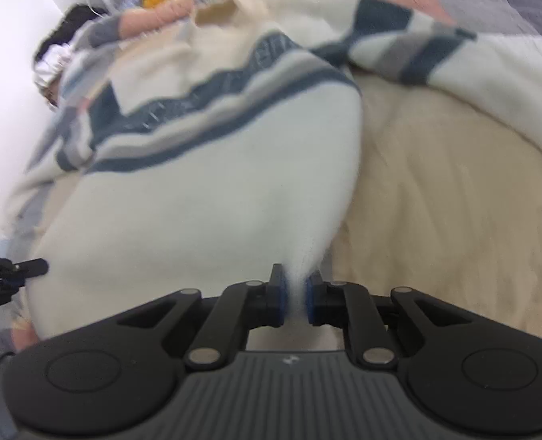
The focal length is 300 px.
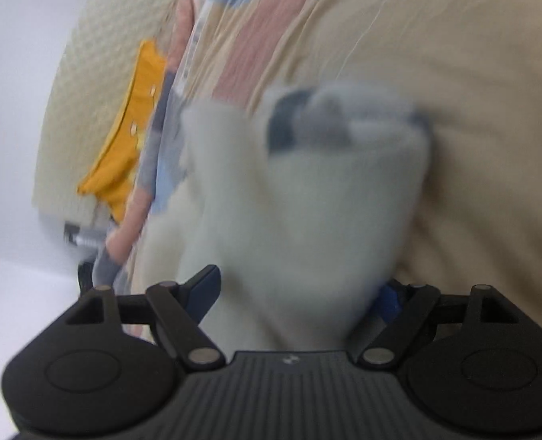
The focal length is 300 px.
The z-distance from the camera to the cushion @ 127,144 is 923 mm.
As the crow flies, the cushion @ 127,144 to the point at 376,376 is 1057 mm.
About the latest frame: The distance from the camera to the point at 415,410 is 40 mm.
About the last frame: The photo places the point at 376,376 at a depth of 51 mm.
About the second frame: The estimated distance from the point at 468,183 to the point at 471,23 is 98 mm.
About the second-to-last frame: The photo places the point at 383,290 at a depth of 215 mm.
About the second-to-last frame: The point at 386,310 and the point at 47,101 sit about 1590 mm from each other.
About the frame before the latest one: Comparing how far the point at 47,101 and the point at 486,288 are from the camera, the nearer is the point at 486,288.
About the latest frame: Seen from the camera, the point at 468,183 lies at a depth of 111 mm.
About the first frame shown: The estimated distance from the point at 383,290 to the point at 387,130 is 156 mm.
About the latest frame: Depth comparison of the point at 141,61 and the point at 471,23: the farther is the point at 141,61.
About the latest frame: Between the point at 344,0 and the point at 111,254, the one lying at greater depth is the point at 111,254.
